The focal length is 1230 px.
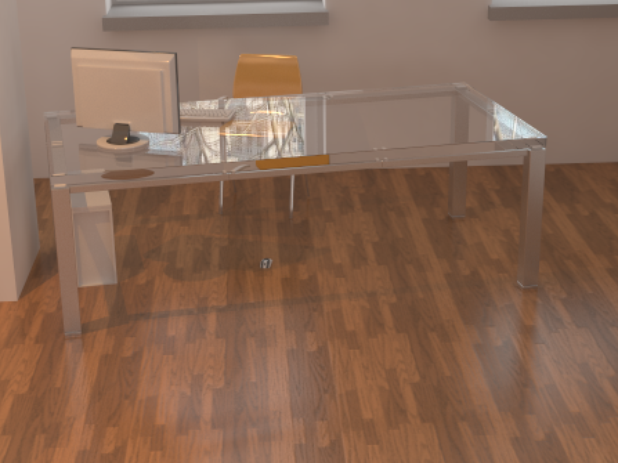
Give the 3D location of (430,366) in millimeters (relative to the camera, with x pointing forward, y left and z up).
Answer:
(5120, -505, -564)

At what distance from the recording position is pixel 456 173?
6715 millimetres

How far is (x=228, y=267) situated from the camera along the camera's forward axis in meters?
6.17

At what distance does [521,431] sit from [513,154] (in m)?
1.51

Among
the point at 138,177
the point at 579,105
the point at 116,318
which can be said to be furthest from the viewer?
the point at 579,105

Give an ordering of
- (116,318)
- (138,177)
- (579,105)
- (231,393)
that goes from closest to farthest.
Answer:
1. (231,393)
2. (138,177)
3. (116,318)
4. (579,105)

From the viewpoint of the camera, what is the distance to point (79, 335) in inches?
214

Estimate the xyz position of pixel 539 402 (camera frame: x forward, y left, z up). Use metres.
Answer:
(4.82, -0.90, -0.67)

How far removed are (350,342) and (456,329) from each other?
489 millimetres

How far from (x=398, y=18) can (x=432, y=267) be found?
6.21 ft

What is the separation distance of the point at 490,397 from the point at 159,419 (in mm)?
1303

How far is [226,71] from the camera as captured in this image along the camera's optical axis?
7412 millimetres

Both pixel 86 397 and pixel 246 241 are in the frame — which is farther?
pixel 246 241

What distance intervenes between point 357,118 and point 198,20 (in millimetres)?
1680

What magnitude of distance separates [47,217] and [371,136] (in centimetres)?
218

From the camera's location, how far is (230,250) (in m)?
6.38

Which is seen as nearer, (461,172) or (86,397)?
(86,397)

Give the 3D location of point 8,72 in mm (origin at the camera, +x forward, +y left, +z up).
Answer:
(5760, 1420, 752)

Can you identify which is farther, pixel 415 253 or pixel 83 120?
pixel 415 253

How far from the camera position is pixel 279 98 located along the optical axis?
20.8 feet

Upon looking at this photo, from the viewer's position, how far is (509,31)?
7421mm

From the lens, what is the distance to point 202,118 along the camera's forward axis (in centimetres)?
593

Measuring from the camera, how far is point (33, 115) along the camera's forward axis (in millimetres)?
7447
